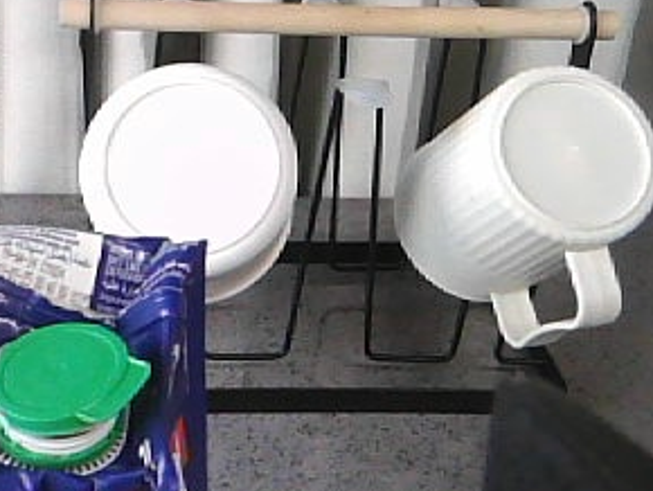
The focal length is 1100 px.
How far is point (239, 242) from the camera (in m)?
0.42
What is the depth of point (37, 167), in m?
0.67
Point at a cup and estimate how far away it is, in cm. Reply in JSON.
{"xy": [519, 197], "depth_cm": 42.3}
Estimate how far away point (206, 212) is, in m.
0.42
